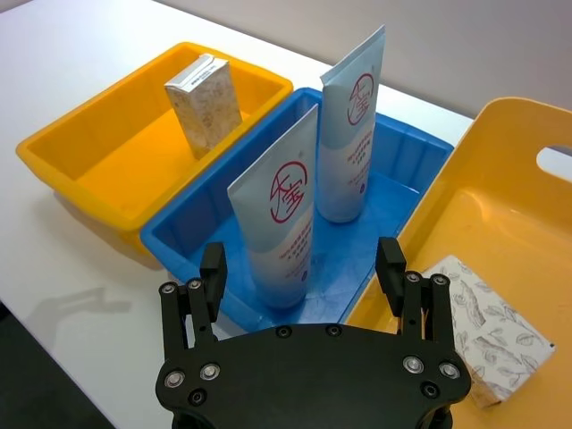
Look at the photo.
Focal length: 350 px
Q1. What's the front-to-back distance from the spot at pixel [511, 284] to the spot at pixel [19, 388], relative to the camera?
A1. 65.9 cm

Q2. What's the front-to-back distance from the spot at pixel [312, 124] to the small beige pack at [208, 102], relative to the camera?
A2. 15.1 cm

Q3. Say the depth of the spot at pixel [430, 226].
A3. 34.5 cm

